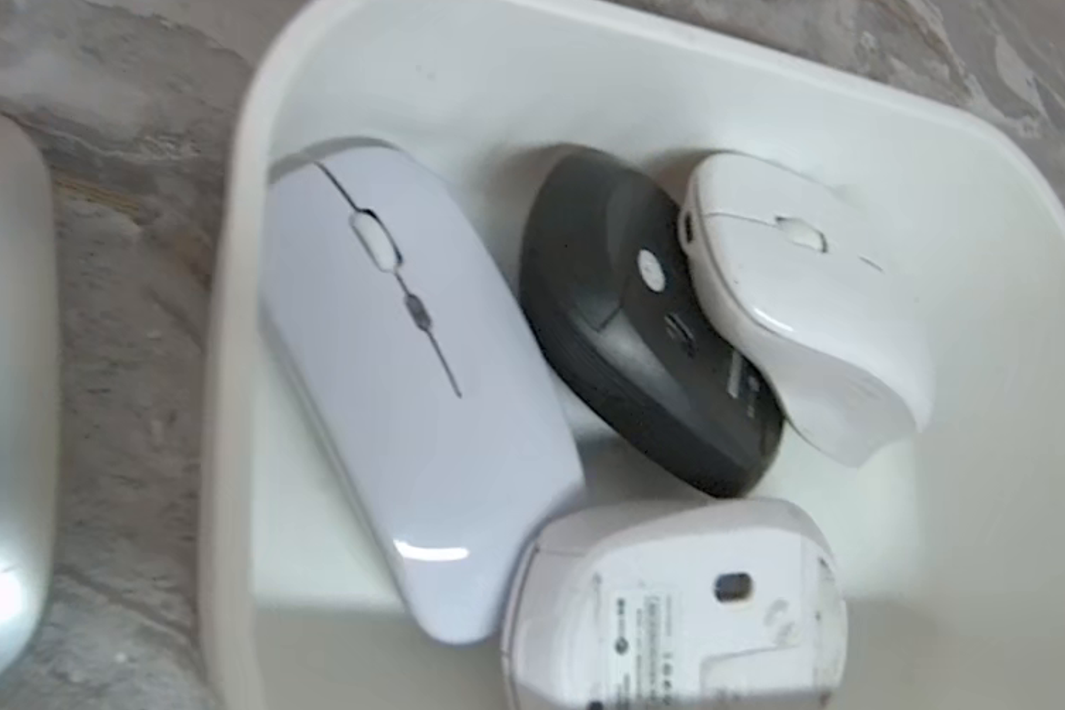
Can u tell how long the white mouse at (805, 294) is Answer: 0.091 metres
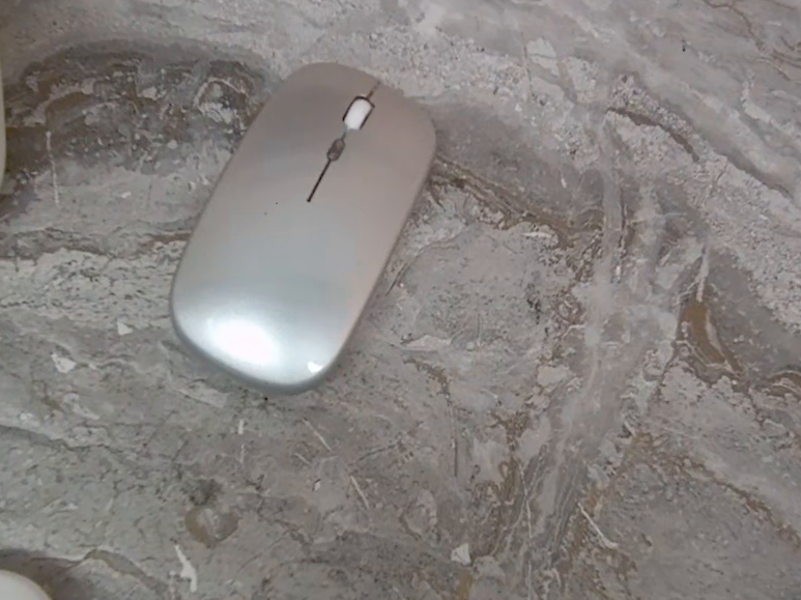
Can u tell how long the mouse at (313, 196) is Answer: 0.107 metres
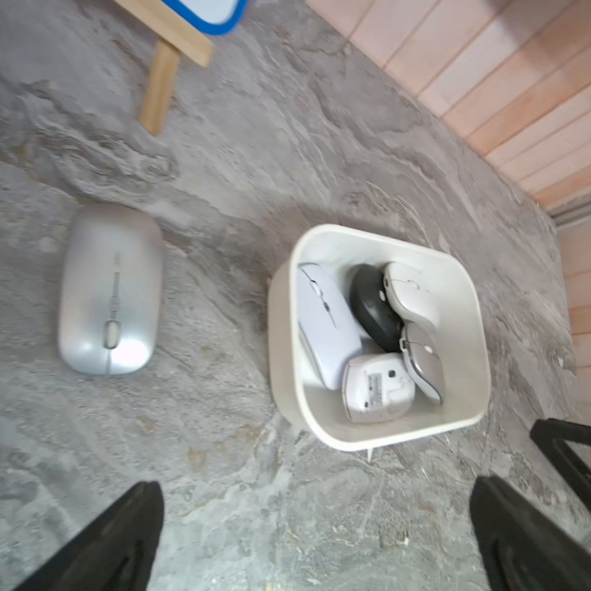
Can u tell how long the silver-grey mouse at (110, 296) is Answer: 0.111 metres
